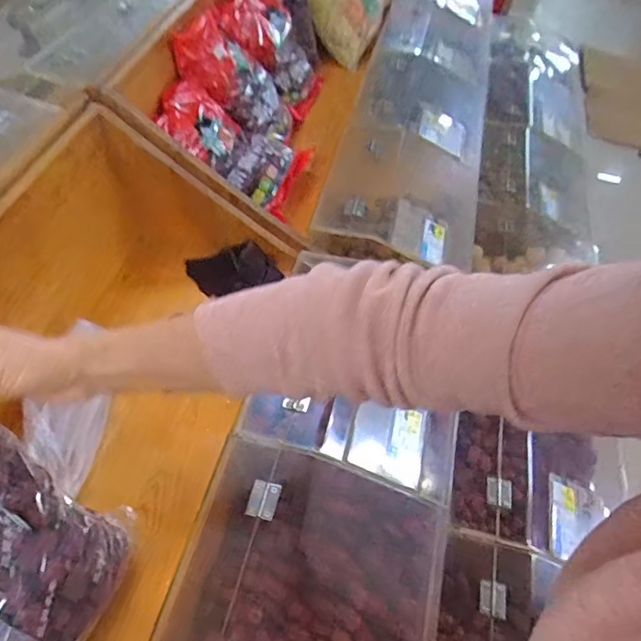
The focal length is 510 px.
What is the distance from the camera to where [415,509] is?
61.0 cm

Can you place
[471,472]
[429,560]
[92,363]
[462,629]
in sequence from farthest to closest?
[471,472]
[462,629]
[429,560]
[92,363]

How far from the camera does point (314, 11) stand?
3.649 ft

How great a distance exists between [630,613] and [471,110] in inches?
46.96

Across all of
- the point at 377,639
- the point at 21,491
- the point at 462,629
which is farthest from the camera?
the point at 462,629

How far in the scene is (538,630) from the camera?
0.273 meters

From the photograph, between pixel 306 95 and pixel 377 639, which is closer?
pixel 377 639

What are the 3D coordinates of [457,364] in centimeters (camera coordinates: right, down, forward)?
(8.0, 2.6, 29.8)

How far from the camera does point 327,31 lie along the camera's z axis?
115.6 cm

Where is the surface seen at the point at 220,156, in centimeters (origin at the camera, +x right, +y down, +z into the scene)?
(-15.4, -25.2, 78.7)

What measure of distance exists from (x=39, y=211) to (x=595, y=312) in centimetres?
60.9

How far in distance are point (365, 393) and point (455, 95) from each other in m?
1.038

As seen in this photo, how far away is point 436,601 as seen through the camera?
56.0 cm

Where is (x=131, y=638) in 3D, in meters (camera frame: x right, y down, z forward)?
(-0.181, 0.305, 0.466)

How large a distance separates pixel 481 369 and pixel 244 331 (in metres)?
0.159

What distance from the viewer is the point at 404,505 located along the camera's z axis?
24.10 inches

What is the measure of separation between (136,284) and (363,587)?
0.505 m

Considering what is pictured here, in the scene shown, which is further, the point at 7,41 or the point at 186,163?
the point at 7,41

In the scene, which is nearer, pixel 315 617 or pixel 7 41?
pixel 315 617

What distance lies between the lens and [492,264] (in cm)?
108.0

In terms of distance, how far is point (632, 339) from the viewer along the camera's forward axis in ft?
0.777

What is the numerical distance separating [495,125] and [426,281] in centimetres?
109.0

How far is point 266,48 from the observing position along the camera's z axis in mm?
940
